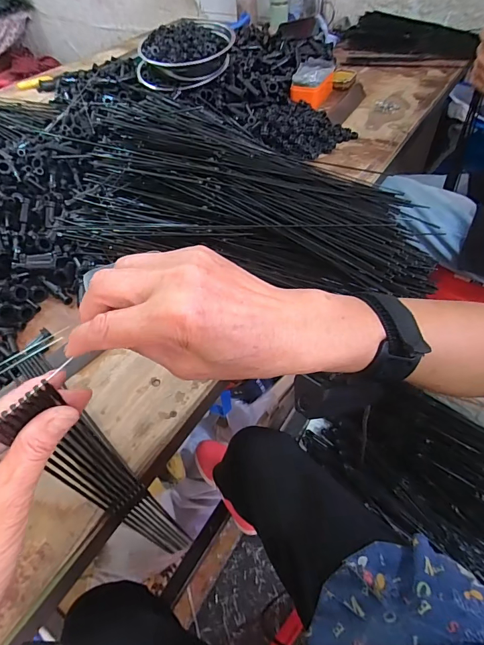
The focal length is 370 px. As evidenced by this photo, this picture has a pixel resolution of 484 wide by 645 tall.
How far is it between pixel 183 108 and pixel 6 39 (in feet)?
6.97

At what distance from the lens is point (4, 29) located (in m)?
2.05

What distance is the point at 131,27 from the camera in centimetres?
186.7

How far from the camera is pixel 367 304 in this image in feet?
0.80

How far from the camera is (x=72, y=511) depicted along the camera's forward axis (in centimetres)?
37.1

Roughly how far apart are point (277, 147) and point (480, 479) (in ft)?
3.16

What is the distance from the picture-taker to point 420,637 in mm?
360

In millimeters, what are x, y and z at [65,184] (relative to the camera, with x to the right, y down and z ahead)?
(-333, -260, 704)

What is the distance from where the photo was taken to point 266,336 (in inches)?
8.17

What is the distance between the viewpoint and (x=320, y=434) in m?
1.17

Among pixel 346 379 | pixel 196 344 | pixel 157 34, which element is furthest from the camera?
pixel 157 34

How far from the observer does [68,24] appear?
2015 mm

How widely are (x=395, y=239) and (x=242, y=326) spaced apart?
41.3 centimetres

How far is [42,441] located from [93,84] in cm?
113.5

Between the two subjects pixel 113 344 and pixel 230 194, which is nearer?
pixel 113 344

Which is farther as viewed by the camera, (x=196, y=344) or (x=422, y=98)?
(x=422, y=98)

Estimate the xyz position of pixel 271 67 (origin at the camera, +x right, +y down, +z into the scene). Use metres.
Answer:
(0.083, -0.728, 1.065)

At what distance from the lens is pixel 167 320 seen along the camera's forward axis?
18.4 centimetres

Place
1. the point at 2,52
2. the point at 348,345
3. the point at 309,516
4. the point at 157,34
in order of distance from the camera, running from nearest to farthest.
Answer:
1. the point at 348,345
2. the point at 309,516
3. the point at 157,34
4. the point at 2,52

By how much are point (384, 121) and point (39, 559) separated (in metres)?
1.05

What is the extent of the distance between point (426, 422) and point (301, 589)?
31.47 inches

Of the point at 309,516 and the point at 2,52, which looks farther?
the point at 2,52

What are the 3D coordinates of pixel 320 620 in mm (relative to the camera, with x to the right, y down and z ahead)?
(88, 337, 423)
